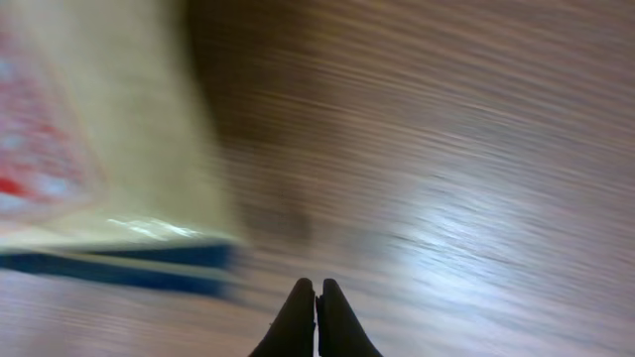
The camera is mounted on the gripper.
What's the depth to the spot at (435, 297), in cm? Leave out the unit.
10.7
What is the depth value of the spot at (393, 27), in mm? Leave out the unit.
70
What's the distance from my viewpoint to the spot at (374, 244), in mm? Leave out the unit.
97
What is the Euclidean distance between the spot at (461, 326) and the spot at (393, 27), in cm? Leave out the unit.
10.2
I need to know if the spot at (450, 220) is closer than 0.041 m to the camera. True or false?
False.
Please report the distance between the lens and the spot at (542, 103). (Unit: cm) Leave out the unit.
7.6
